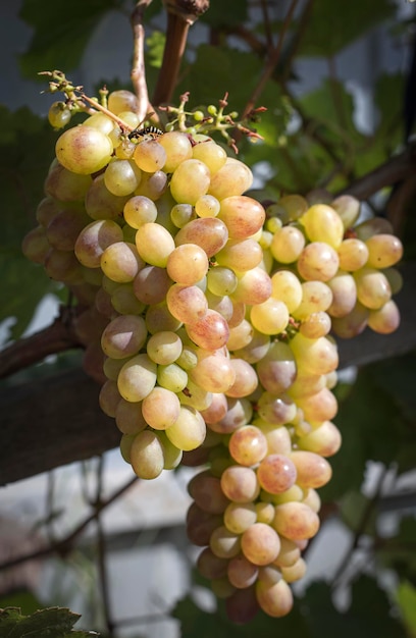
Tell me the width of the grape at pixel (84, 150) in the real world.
0.019 m
